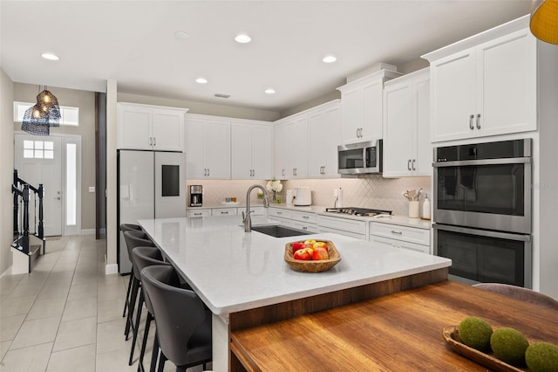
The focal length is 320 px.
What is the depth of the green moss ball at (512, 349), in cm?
86.0
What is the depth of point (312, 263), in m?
1.494
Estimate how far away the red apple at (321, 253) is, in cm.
156.4
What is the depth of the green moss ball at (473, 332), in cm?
94.1
